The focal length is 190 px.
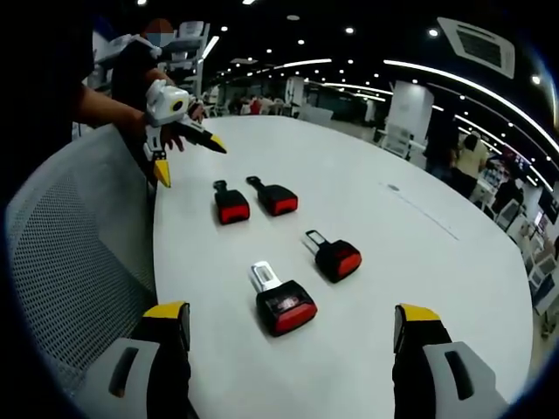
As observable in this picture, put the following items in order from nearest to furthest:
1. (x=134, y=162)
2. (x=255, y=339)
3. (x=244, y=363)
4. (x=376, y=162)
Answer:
(x=244, y=363) < (x=255, y=339) < (x=134, y=162) < (x=376, y=162)

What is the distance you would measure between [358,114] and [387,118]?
3.256 ft

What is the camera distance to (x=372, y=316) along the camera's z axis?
18.3 cm

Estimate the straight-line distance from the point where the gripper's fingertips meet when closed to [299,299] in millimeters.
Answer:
50

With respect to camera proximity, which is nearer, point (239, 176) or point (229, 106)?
point (239, 176)

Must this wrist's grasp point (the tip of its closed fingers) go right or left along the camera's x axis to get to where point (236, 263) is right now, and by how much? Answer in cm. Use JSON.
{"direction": "left", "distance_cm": 6.8}

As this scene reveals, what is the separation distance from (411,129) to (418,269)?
5.670 metres

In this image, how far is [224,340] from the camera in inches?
5.84

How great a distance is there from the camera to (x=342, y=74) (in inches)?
185.19

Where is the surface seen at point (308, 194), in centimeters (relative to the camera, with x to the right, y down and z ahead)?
(5.1, -4.9, 40.1)

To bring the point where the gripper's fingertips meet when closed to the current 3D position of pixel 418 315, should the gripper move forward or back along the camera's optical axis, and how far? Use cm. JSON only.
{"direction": "back", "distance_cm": 5.1}

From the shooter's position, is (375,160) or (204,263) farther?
(375,160)

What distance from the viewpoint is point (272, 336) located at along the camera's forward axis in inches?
6.30

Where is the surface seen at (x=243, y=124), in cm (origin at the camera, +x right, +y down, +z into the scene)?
(-27.8, -61.2, 110.1)

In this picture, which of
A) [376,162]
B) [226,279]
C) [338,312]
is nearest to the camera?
[338,312]

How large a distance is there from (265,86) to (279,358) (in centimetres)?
699.5

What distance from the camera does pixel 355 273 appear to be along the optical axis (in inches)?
9.34

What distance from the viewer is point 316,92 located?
5165 mm

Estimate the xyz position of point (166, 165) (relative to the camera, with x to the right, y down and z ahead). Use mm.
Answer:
(-200, -86, 258)

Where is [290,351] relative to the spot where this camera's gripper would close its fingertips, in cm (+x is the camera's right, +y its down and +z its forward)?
(0.1, 7.1, 2.3)

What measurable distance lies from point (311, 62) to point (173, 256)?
22.530ft

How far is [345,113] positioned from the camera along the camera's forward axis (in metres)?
5.139

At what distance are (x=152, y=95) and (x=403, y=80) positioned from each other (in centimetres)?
636.9

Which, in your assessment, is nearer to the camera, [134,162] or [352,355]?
[352,355]

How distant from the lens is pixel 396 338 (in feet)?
0.248

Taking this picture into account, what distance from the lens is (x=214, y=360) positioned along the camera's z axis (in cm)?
12.8

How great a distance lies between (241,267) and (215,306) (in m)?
0.065
